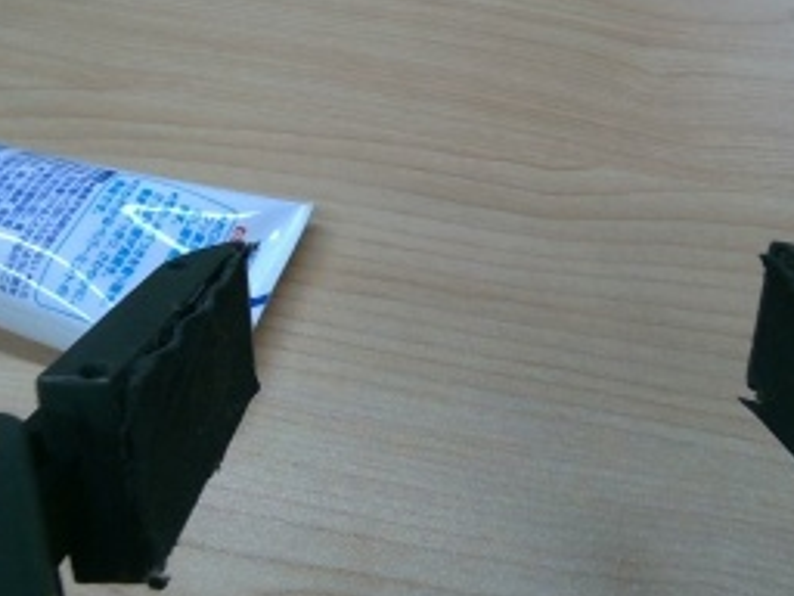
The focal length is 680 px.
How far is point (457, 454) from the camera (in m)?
0.148
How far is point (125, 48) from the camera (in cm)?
24.1
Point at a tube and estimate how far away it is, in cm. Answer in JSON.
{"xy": [20, 228], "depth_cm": 15.6}
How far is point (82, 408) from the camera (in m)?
0.063
